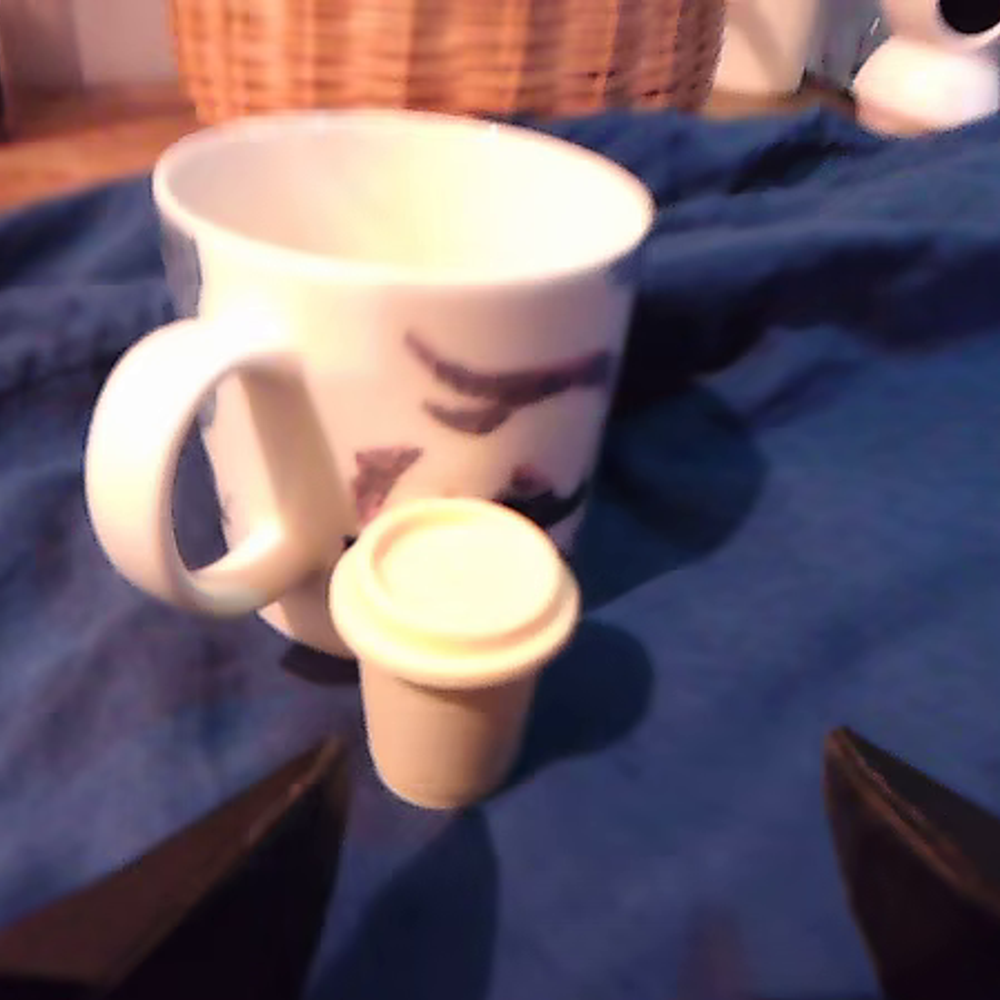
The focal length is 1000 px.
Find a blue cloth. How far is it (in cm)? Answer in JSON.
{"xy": [923, 502], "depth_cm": 24.6}
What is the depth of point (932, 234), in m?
0.279
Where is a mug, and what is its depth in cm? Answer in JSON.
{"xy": [404, 283], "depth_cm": 14.0}
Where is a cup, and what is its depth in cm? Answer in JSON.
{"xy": [453, 595], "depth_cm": 14.0}
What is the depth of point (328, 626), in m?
0.180
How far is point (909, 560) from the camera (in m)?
0.225
